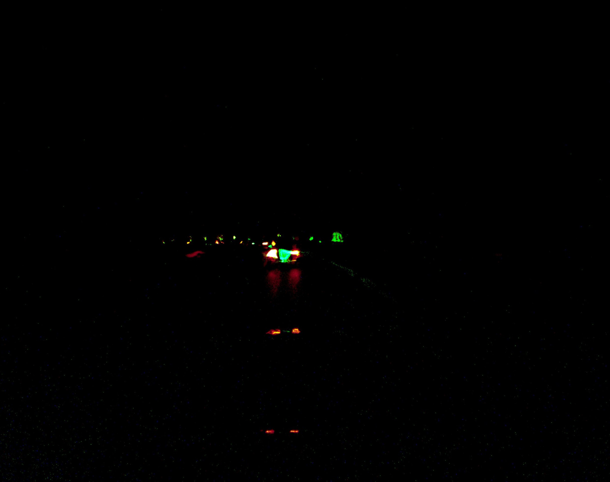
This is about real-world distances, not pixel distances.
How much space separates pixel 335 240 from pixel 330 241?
2.35ft

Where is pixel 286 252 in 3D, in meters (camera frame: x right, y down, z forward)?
(-1.25, 0.69, 12.41)

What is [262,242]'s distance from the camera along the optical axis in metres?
55.9

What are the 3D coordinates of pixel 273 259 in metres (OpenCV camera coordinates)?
(-1.94, 1.08, 12.24)

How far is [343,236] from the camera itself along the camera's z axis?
92.6 ft

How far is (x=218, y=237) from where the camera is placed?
72478 mm

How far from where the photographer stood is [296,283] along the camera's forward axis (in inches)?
321

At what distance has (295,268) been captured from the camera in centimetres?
1224

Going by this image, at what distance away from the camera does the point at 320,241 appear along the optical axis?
31052mm

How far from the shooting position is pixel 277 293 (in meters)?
6.88

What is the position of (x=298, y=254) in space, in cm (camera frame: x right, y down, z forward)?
(-57, 82, 1241)

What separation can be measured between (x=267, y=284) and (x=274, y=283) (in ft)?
1.02

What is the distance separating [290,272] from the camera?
1118 centimetres

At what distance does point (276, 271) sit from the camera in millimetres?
11696
